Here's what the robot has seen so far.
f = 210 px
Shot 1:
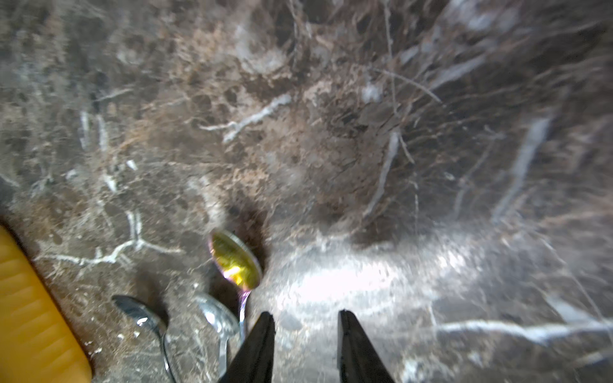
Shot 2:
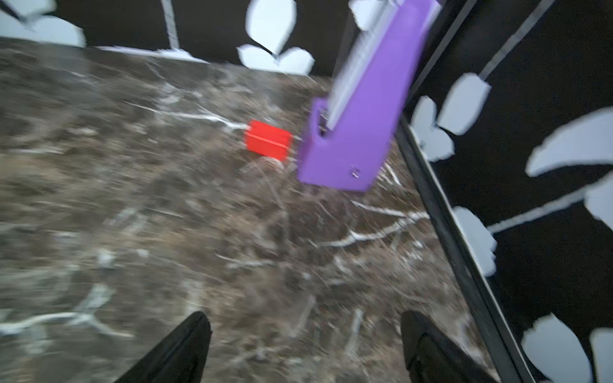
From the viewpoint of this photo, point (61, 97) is 28.6 centimeters away.
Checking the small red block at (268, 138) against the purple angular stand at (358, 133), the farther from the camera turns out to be the small red block.
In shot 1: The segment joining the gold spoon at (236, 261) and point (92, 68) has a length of 15.8 centimeters.
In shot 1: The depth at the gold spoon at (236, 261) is 13.1 centimeters.
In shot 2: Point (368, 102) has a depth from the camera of 21.5 centimeters.
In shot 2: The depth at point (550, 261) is 27.2 centimeters.
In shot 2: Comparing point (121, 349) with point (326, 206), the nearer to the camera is point (121, 349).
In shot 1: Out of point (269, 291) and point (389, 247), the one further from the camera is point (269, 291).
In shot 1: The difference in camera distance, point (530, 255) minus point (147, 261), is -8.4 centimeters.
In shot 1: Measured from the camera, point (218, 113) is 12.7 centimeters away.
